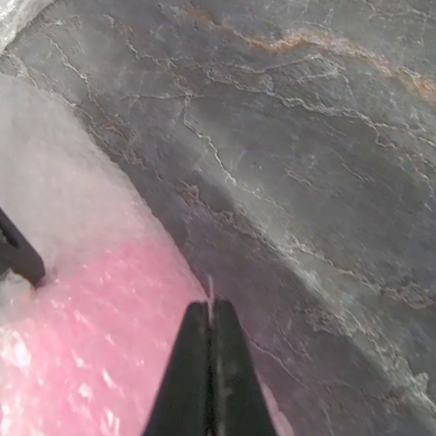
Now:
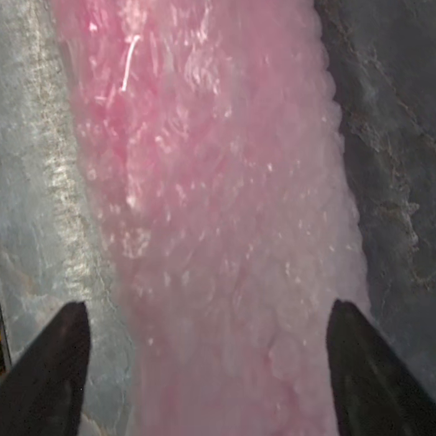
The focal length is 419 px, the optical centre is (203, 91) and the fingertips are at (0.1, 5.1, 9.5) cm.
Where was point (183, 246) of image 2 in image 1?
out of view
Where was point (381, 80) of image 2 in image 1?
[314, 260]
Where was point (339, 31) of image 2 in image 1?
[254, 238]
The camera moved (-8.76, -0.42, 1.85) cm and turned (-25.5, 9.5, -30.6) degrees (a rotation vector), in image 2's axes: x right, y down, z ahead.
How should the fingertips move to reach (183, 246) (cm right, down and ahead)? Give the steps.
In image 1: out of view, so can't triangulate
Estimated depth ~ 13.3 cm
Right of the camera ~ -0.7 cm
Down from the camera ~ 4.6 cm
Offset = (right, down, depth) - fingertips = (-0.7, 4.6, 13.3) - (0.1, 5.1, 9.5) = (-0.8, -0.5, 3.8) cm
Is that point where the fingertips would close? no
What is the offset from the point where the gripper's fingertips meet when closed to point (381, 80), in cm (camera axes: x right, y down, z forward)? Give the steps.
In image 1: (314, 260)
Lens distortion: small
With the camera's turn undone = (314, 260) rotated by (25.5, -9.5, 30.6) degrees = (194, 83)
Shift in x = 194 - 381 = -187 px
Pixels from centre = 194 - 203 = -9 px
Depth = (focal length * move right - pixels from centre * move ahead) / shift = (419 * (-8.76) - (-9) * 1.85) / (-187) = (-3670.44 - (-16.65)) / (-187) = -3653.79 / (-187) = 19.5 cm
Right of the camera = (x - centre x) * depth / focal length = (381 - 203) * 19.5 / 419 = 8.3 cm
Down from the camera = (y - centre y) * depth / focal length = (80 - 91) * 19.5 / 419 = -0.5 cm
Offset = (right, down, depth) - fingertips = (8.3, -0.5, 19.5) - (0.1, 5.1, 9.5) = (8.2, -5.6, 10.0) cm
Is that point where the fingertips would close? no
